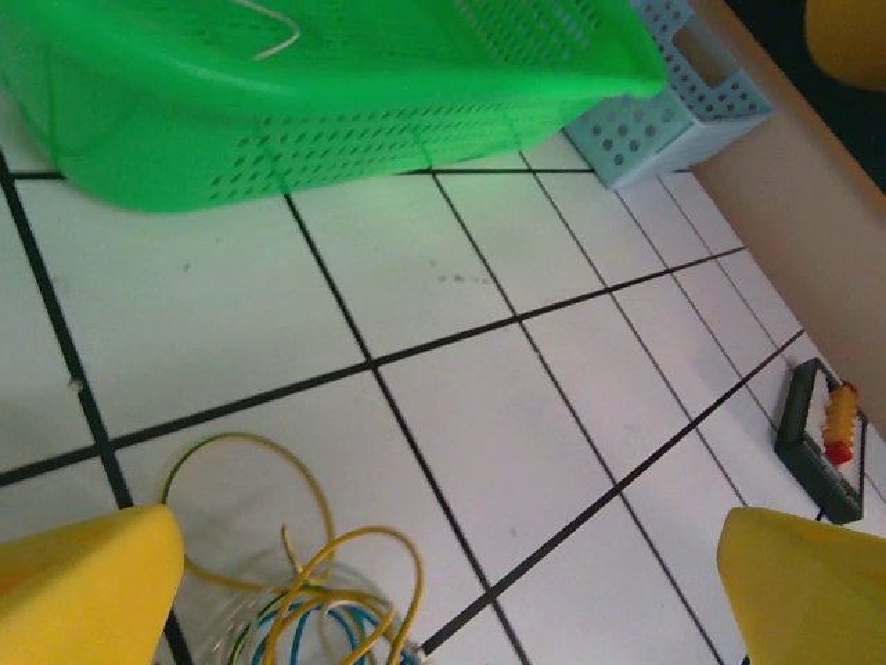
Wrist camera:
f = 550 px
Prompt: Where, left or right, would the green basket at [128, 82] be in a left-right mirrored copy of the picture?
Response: Right

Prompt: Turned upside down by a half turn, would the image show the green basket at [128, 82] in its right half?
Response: Yes

